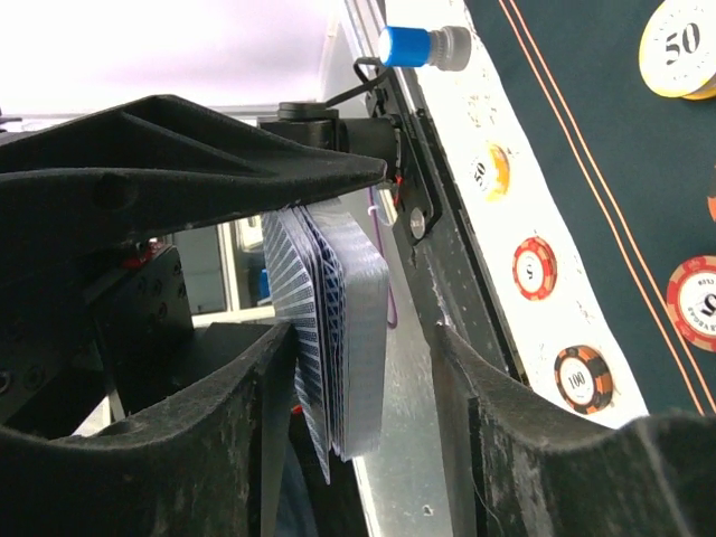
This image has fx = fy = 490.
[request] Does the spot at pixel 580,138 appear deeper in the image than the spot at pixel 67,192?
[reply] yes
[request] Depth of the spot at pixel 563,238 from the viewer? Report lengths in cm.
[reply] Relative to the camera, the spot at pixel 563,238 sits at a depth of 28.7 cm.
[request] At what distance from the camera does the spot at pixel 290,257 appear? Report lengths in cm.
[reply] The scene depth at the spot at pixel 290,257 is 13.3 cm.
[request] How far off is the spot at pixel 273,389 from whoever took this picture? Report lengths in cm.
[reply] From the lens, the spot at pixel 273,389 is about 11.1 cm away.
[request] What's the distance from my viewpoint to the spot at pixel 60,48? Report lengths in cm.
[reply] The photo places the spot at pixel 60,48 at a depth of 63.9 cm.
